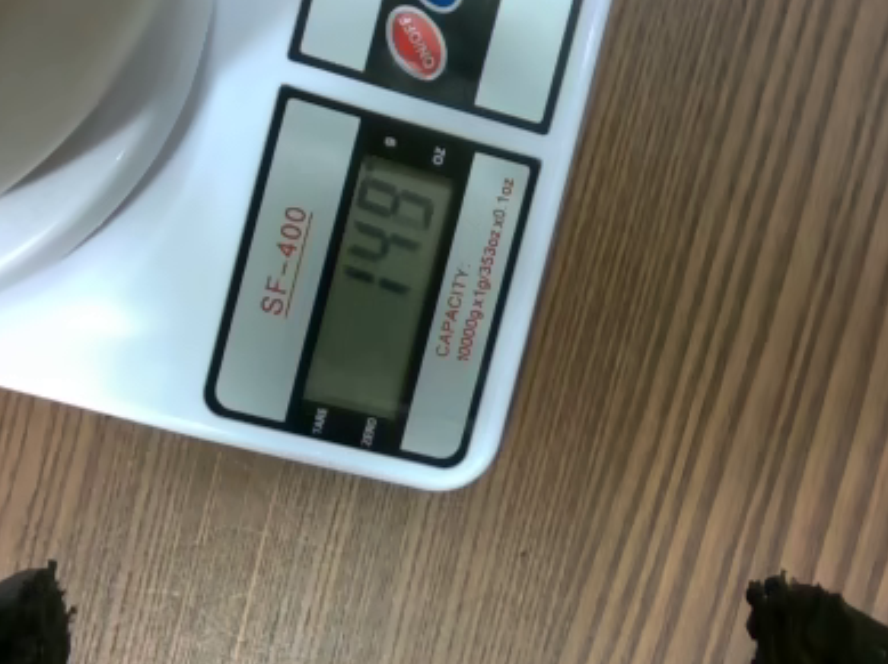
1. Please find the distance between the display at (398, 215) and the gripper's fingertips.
0.085 m in a straight line.
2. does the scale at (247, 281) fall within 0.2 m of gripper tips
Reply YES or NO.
YES.
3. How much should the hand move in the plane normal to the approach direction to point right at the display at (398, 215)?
Shift 0.006 m left and 0.030 m up.
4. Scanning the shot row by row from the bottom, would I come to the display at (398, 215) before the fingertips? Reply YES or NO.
NO.
